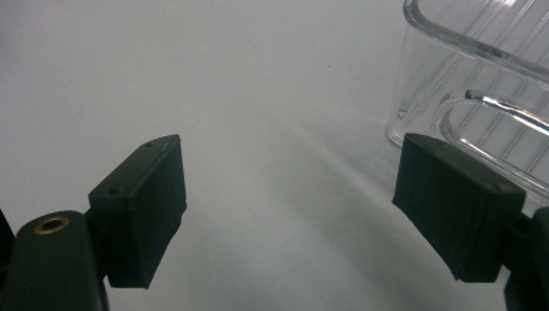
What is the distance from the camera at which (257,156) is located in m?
0.157

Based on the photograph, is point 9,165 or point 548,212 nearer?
point 548,212

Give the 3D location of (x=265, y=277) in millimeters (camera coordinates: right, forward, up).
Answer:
(-4, 133, -53)

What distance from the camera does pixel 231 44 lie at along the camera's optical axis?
0.190 meters

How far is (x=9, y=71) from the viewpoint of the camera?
0.230 metres

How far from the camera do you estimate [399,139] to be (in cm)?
14.4

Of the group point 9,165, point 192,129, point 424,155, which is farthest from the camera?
point 9,165

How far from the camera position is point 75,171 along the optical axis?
0.179 m

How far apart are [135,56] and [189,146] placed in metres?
0.086

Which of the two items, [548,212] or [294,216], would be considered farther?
[294,216]

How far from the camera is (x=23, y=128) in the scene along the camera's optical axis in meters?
0.203

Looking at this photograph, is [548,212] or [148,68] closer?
[548,212]

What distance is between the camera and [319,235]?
5.31 inches

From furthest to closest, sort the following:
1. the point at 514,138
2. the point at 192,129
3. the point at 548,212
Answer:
the point at 192,129 > the point at 514,138 > the point at 548,212

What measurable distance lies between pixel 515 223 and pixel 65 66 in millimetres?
264

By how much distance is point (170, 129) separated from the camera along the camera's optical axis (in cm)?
17.5

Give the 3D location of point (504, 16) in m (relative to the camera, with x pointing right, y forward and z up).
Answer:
(0.115, 0.157, 0.070)

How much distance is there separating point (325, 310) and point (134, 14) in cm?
22.7

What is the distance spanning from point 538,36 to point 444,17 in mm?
42

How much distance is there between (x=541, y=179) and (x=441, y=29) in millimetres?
87

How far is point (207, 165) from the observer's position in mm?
161

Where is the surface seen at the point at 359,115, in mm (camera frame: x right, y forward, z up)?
(42, 153, 20)

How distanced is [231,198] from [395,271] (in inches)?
3.10
